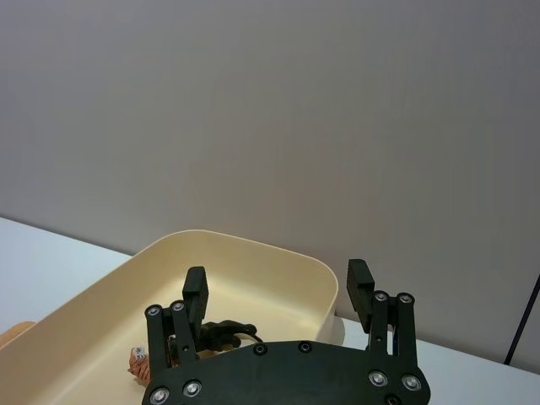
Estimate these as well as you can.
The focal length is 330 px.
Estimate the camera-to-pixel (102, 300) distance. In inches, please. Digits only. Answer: 14.6
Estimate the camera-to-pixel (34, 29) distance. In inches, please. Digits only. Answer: 16.2
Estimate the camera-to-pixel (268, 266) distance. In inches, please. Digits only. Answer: 16.2
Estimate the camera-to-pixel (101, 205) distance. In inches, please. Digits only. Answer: 20.7
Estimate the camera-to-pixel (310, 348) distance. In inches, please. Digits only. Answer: 4.5
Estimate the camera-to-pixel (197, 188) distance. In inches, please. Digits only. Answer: 16.4
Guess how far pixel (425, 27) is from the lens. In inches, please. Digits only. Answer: 9.4
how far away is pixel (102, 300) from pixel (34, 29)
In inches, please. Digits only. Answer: 13.7
